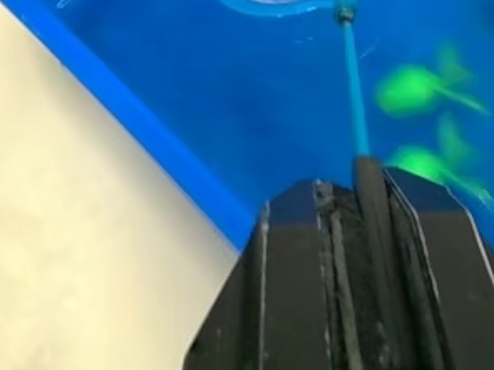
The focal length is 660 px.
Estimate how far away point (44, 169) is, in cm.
30.9
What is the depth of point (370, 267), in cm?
6.9
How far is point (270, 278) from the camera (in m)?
0.065
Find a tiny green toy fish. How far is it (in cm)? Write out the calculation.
Position in the image: (412, 91)
Opposite edges: (378, 84), (468, 80)
Size in pixels = √((468 - 378)² + (84 - 80)²) = 90 px
Physical size ≈ 3.3 cm
Depth = focal length · physical size / size in pixels = 660 · 3.3 / 90 = 24.2 cm
